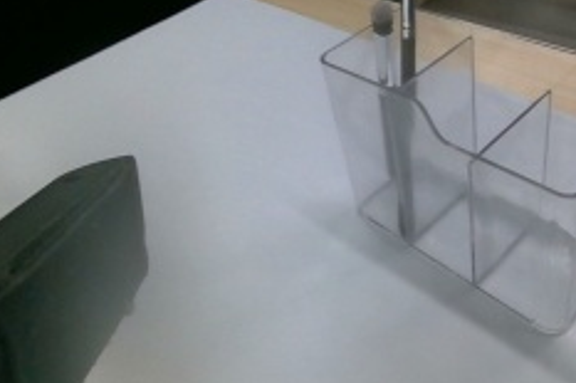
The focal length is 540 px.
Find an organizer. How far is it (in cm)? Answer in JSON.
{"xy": [490, 149], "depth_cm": 21.2}
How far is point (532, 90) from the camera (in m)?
0.236
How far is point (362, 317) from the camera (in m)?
0.251
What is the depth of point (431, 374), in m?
0.225
